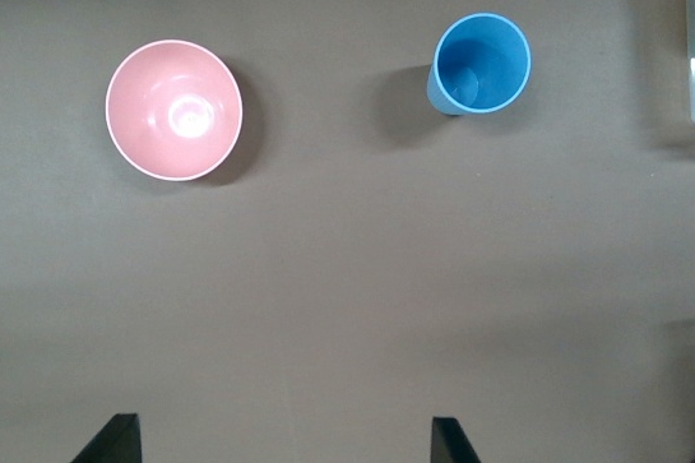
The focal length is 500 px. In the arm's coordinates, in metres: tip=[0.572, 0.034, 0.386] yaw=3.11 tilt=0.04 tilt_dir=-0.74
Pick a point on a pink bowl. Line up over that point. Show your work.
Pink bowl: at (174, 111)
Where the gripper would land: (321, 271)
Offset right in the image ≈ -0.155 m
Offset up in the image ≈ 0.174 m
Image right, in the arm's axes = (cos(yaw), sin(yaw)) = (cos(3.11), sin(3.11)) = (-1.000, 0.032)
Image up, in the arm's axes = (-sin(yaw), cos(yaw)) = (-0.032, -1.000)
Move = offset right × image right + offset up × image up = -0.155 × (-1.000, 0.032) + 0.174 × (-0.032, -1.000) = (0.149, -0.179) m
New position = tip + move = (0.572, 0.034) + (0.149, -0.179) = (0.721, -0.145) m
Distance to move = √(0.149² + (-0.179)²) = 0.233 m
Lined up to begin with (within 0.02 m)? 0.233 ≥ 0.02, so no
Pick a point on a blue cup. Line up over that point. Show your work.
Blue cup: at (480, 68)
Where the gripper would land: (321, 271)
Offset right in the image ≈ 0.164 m
Offset up in the image ≈ 0.210 m
Image right, in the arm's axes = (cos(yaw), sin(yaw)) = (cos(3.11), sin(3.11)) = (-1.000, 0.032)
Image up, in the arm's axes = (-sin(yaw), cos(yaw)) = (-0.032, -1.000)
Move = offset right × image right + offset up × image up = 0.164 × (-1.000, 0.032) + 0.210 × (-0.032, -1.000) = (-0.171, -0.205) m
New position = tip + move = (0.572, 0.034) + (-0.171, -0.205) = (0.401, -0.171) m
Distance to move = √((-0.171)² + (-0.205)²) = 0.267 m
Lined up to begin with (within 0.02 m)? 0.267 ≥ 0.02, so no
